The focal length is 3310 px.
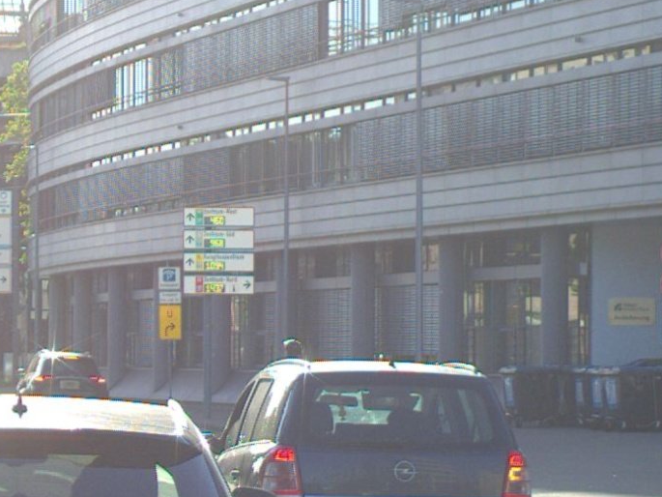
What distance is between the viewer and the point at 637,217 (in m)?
68.3

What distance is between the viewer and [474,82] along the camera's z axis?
7673cm

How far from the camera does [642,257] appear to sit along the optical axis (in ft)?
236

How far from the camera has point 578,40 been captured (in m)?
71.2

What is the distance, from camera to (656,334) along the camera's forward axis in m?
71.9

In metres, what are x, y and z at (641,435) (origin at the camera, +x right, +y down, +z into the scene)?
(6.22, 3.73, 66.68)

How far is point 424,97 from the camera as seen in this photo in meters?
80.1

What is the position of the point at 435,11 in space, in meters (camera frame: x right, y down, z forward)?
(2.50, -5.65, 79.57)

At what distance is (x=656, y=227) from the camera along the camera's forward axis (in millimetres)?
67636

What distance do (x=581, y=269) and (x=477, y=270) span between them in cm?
595

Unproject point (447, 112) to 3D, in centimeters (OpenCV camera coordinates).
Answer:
(229, -263, 6498)

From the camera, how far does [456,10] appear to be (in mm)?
78208

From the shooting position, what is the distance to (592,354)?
2842 inches
